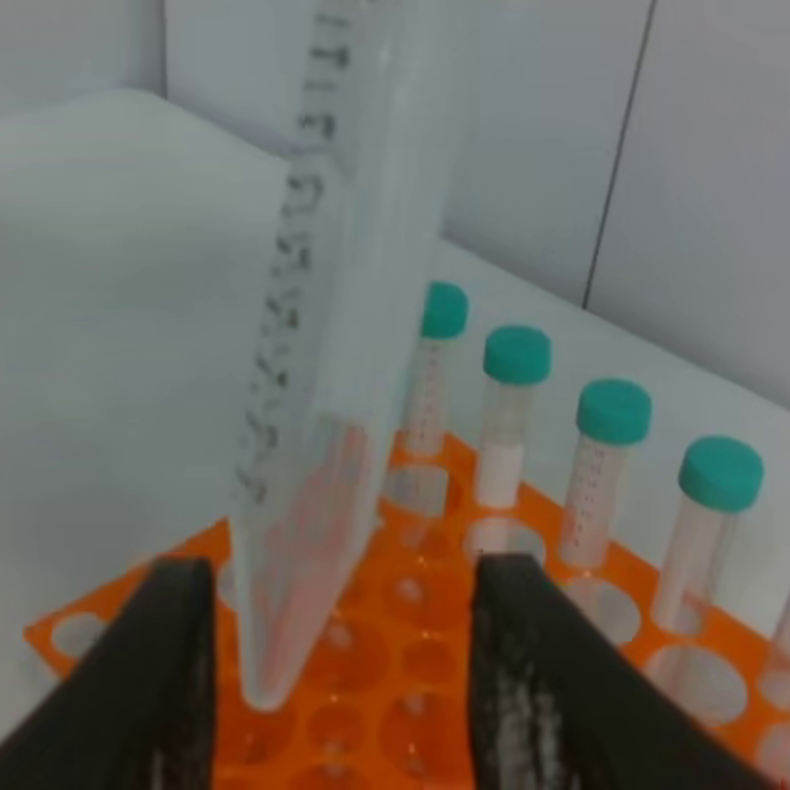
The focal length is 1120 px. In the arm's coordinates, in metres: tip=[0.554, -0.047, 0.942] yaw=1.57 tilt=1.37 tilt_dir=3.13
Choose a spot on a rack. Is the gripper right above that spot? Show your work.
Rack: at (426, 632)
Spot straight below the gripper: below the picture
Offset right in the picture ~ 0.037 m
Offset up in the picture ~ 0.148 m
Picture right, in the arm's axes = (cos(yaw), sin(yaw)) = (cos(1.57), sin(1.57)) = (0.001, 1.000)
Picture up, in the arm's axes = (-sin(yaw), cos(yaw)) = (-1.000, 0.001)
Move = offset right * picture right + offset up * picture up = 0.037 * (0.001, 1.000) + 0.148 * (-1.000, 0.001) = (-0.148, 0.037) m
Goal = tip + move = (0.554, -0.047) + (-0.148, 0.037) = (0.406, -0.010) m
Distance to move = sqrt((-0.148)**2 + 0.037**2) = 0.153 m
Lined up (within 0.02 m)? 0.153 >= 0.02, so no
